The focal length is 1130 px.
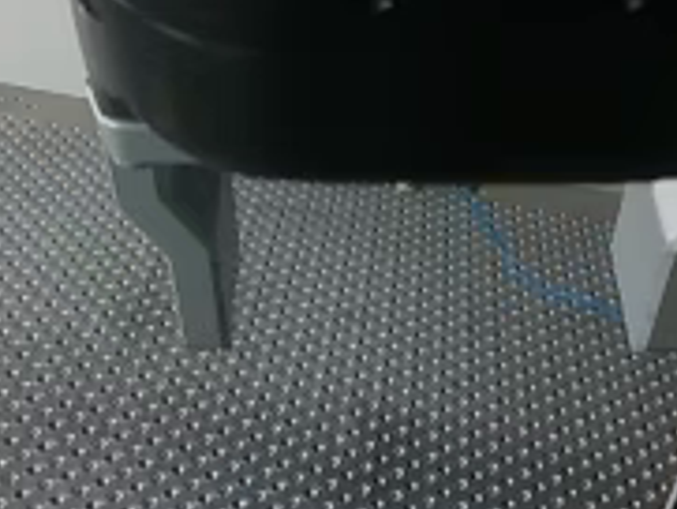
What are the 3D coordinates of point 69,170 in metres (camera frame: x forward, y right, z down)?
(0.951, -0.224, -0.070)

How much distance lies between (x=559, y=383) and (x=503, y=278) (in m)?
0.13

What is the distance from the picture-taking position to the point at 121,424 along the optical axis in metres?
0.70

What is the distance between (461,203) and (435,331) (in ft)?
0.67

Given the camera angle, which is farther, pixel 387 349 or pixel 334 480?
pixel 387 349

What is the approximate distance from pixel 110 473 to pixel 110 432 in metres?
0.04

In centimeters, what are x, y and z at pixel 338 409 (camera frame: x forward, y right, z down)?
(74.2, 0.0, 10.2)

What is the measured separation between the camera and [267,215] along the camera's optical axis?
94.0 centimetres

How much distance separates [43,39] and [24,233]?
0.75 meters

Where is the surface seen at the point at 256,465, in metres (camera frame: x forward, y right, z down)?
(0.685, -0.050, 0.128)

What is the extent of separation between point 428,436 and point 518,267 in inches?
9.33

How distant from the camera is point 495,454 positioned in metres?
0.73

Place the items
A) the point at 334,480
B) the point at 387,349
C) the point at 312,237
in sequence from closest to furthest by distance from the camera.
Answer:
the point at 334,480
the point at 387,349
the point at 312,237

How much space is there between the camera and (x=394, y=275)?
0.89m

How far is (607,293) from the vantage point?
912mm

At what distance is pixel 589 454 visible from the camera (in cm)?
73.9

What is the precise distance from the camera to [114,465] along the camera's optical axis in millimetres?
668

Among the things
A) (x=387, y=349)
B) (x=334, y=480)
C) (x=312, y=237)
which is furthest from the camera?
(x=312, y=237)

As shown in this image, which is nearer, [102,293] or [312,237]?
[102,293]

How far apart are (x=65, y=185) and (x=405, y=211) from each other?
285 mm

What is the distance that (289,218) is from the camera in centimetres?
93.7

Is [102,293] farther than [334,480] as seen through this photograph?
Yes

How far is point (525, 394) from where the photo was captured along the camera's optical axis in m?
0.78
